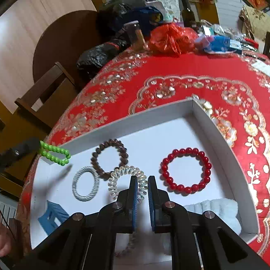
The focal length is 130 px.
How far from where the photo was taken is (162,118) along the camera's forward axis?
0.685 ft

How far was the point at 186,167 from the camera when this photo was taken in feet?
0.51

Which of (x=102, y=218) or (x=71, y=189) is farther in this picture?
(x=71, y=189)

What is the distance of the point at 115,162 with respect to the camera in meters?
0.20

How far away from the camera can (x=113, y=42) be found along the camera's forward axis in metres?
0.78

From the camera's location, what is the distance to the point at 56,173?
230 millimetres

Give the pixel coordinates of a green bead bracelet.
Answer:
(56,153)

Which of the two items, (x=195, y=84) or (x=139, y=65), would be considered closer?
(x=195, y=84)

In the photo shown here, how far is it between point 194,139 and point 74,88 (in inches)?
33.32

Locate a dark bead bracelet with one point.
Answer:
[109, 157]

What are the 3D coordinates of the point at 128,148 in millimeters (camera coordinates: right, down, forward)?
(-11, 21, 207)

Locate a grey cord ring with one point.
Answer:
(86, 183)

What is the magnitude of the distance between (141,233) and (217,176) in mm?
118

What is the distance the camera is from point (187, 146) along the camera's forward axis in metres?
0.17

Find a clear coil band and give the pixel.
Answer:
[127, 180]

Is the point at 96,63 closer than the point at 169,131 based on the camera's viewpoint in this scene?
No

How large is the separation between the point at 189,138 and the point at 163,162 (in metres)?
0.06

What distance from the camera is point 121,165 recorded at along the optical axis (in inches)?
7.25

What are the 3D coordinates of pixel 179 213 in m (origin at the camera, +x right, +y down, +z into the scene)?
(0.027, 0.047, 0.064)

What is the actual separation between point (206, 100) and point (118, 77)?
302mm

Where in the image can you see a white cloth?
(215, 209)

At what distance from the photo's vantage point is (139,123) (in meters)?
0.21

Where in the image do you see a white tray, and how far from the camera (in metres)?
(205, 116), 0.160 metres
